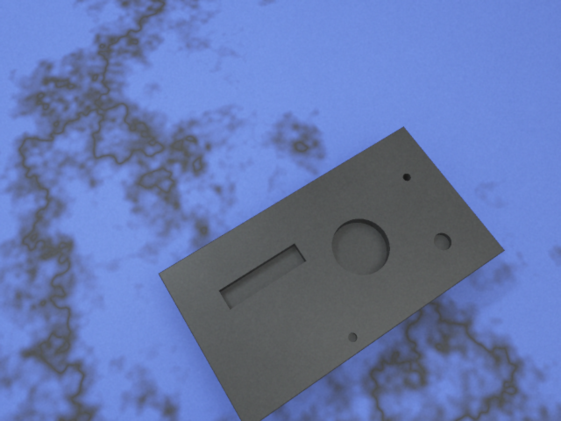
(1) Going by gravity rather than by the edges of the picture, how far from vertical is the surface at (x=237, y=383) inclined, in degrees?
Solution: 90°
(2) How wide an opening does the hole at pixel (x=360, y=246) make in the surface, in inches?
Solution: 1.2 inches
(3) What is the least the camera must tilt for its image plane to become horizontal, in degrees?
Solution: 19°
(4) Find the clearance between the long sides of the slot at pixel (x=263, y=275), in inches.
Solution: 0.4 inches
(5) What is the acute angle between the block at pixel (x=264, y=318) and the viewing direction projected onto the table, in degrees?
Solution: 55°
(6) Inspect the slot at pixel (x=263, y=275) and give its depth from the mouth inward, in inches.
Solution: 0.2 inches
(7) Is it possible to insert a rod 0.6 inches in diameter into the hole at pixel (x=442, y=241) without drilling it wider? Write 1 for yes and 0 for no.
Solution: 0
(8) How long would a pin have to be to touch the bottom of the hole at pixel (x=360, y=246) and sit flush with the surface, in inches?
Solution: 0.3 inches
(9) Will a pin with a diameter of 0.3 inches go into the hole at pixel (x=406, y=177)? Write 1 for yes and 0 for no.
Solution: 0
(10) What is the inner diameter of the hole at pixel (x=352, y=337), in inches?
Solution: 0.2 inches
